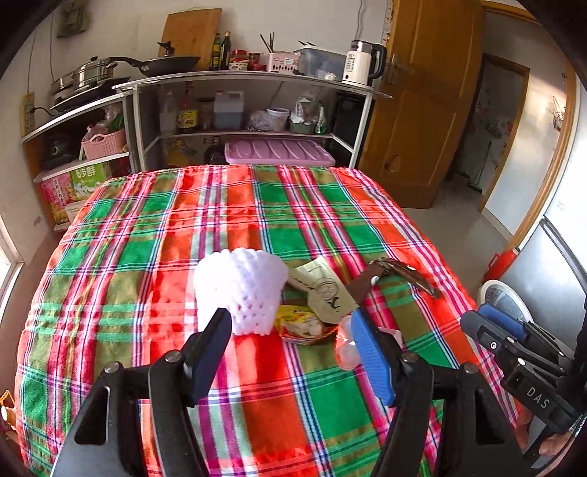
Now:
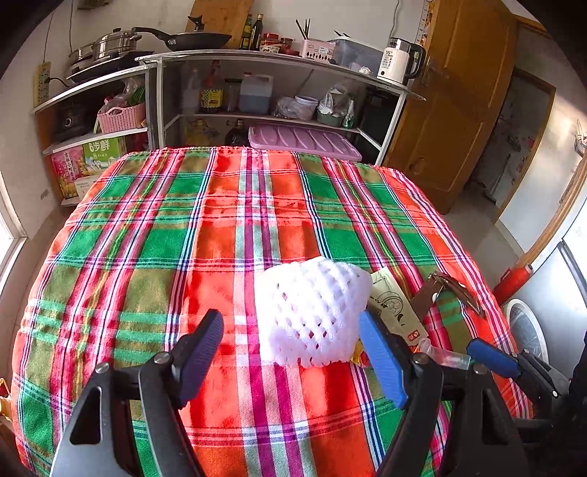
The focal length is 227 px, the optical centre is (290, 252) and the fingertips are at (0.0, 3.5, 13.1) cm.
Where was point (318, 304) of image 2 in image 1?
[232, 285]
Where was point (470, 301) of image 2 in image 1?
[421, 282]
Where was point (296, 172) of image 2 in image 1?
[249, 183]
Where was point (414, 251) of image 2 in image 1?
[360, 241]
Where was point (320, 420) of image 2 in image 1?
[251, 387]
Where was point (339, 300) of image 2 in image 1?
[247, 279]
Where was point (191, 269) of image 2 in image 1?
[156, 270]
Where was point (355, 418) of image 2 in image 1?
[286, 389]
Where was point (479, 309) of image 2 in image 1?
[433, 290]
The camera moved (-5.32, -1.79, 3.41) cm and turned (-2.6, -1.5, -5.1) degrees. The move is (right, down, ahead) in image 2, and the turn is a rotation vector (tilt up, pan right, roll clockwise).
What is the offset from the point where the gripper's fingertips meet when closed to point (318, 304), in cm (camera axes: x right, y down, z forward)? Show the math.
In image 1: (232, 285)
Lens distortion: small
Without the rotation = (232, 285) rotated by (2.6, 1.5, 5.1) degrees = (236, 269)
Parallax in x = 236 - 318 = -82 px
Pixels from centre = 236 - 290 = -54 px
Depth = (focal length * move right - pixels from centre * move ahead) / parallax = (227 * (-5.32) - (-54) * 3.41) / (-82) = (-1207.64 - (-184.14)) / (-82) = -1023.5 / (-82) = 12.5 cm
Right of the camera = (x - centre x) * depth / focal length = (318 - 290) * 12.5 / 227 = 1.5 cm
Down from the camera = (y - centre y) * depth / focal length = (304 - 252) * 12.5 / 227 = 2.9 cm
Offset = (right, down, depth) - fingertips = (1.5, 2.9, 12.5) - (0.0, 3.5, 13.1) = (1.5, -0.6, -0.6) cm
Between the fingers? yes
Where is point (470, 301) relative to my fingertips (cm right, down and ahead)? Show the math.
In image 1: (421, 282)
Lens distortion: too large to triangulate
Depth by eye ~ 19.4 cm
Right of the camera ~ 20.8 cm
Down from the camera ~ 5.6 cm
Offset = (right, down, depth) - fingertips = (20.8, 5.6, 19.4) - (0.0, 3.5, 13.1) = (20.8, 2.1, 6.3) cm
Between the fingers? no
